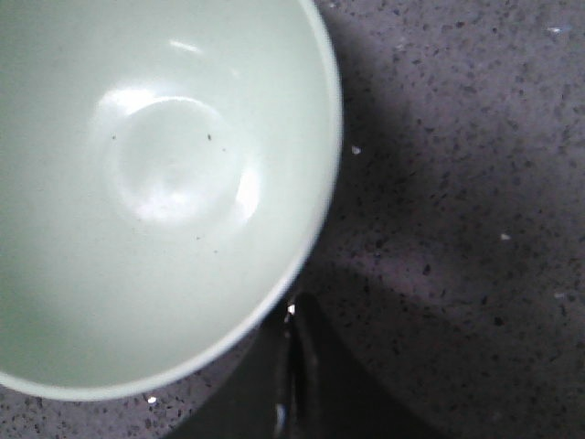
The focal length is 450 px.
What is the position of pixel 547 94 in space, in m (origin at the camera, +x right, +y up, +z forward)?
(0.085, 0.038, 0.151)

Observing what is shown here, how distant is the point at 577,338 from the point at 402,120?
0.089 meters

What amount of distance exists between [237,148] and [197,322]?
61mm

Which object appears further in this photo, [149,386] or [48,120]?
[48,120]

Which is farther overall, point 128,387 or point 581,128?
point 581,128

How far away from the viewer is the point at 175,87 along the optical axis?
16.1 centimetres

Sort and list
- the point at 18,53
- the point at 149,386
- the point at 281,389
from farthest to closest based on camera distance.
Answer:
the point at 18,53, the point at 149,386, the point at 281,389

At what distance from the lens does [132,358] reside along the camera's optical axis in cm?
12.0

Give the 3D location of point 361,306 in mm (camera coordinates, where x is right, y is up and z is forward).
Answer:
(25, -34, 154)

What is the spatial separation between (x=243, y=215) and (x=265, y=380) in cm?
8.2

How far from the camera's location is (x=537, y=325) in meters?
0.144

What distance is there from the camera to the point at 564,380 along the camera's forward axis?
0.141 m

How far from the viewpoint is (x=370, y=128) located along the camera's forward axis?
0.160 meters

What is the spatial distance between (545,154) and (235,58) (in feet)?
0.349

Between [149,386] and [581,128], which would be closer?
[149,386]

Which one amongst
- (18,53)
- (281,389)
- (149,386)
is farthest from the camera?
(18,53)

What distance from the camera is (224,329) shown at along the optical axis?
0.110 m

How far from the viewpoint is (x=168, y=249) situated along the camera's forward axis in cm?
15.6

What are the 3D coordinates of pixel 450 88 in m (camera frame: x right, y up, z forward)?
(0.055, 0.042, 0.157)

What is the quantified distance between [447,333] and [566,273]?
42 millimetres

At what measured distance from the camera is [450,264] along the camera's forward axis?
0.494 ft

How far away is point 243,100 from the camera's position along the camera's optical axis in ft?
0.504

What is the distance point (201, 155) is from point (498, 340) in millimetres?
117
